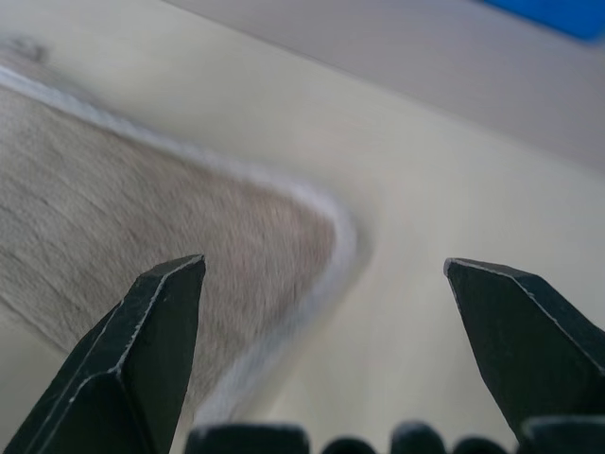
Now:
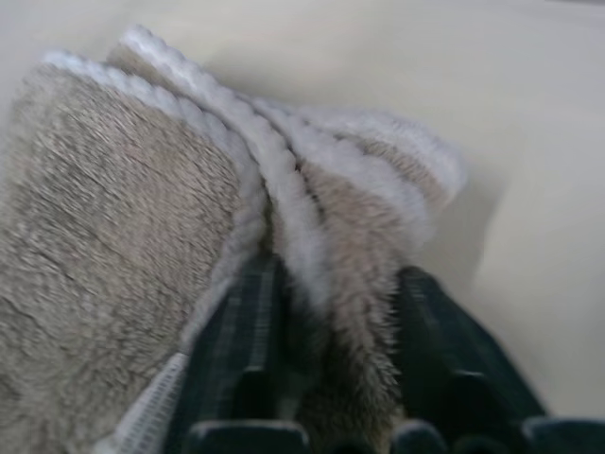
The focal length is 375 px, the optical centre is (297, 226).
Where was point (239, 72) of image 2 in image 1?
[45, 36]
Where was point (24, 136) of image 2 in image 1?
out of view
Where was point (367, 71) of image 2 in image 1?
[146, 51]
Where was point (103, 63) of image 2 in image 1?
out of view
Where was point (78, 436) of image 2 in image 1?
out of view
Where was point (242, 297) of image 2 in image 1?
on the gripper
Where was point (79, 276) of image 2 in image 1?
out of view
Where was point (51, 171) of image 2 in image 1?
out of view
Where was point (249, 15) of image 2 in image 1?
out of view
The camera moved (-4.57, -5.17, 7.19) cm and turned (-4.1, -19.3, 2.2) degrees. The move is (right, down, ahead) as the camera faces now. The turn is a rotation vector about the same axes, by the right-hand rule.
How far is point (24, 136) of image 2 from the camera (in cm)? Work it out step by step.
In image 1: out of view, so can't triangulate
Depth by eye: about 11.0 cm
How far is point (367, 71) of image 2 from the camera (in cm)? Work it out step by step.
In image 1: (146, 51)
Lens distortion: small
With the camera's turn undone = (146, 51) rotated by (4.1, 19.3, -2.2) degrees = (270, 35)
Shift in x = 270 - 367 = -97 px
Pixels from centre = 270 - 297 = -27 px
Depth = (focal length * move right - pixels from centre * move ahead) / shift = (375 * (-4.57) - (-27) * 7.19) / (-97) = (-1713.75 - (-194.13)) / (-97) = -1519.62 / (-97) = 15.7 cm
